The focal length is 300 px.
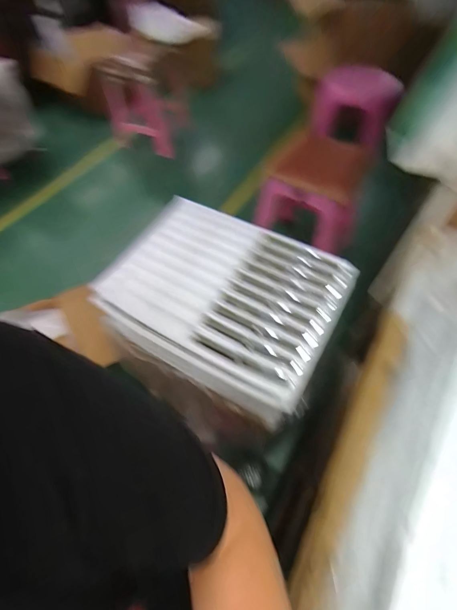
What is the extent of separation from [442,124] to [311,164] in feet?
3.370

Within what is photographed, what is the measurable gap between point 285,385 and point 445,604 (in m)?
0.278

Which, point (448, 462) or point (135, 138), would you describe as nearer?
point (448, 462)

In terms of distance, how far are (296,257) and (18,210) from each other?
188.7 cm

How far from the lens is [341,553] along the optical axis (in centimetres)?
32.0

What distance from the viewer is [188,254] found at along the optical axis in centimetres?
65.4

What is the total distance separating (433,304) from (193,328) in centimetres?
39.3

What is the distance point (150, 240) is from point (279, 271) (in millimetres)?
285

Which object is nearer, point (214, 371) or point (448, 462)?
point (448, 462)

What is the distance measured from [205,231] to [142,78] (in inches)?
69.85

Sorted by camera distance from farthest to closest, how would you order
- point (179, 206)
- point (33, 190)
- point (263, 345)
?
point (33, 190), point (179, 206), point (263, 345)

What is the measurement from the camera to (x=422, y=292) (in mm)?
494

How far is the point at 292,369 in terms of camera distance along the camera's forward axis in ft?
1.637

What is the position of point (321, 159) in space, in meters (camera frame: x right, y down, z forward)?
(0.434, -0.681, 1.418)

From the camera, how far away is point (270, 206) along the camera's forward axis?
109.7 cm

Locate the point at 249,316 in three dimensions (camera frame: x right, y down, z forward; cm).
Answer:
(3.8, 2.0, 54.9)

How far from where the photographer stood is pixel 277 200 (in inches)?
42.36

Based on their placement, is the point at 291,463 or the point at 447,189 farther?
the point at 291,463

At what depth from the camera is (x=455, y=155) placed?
50.3 cm

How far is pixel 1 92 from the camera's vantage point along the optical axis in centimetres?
172.8

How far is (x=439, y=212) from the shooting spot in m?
0.569

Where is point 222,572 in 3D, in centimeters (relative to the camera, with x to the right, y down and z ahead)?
(-0.5, 20.2, 22.9)

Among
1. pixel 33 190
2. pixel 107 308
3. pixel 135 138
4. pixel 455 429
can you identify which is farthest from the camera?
pixel 135 138
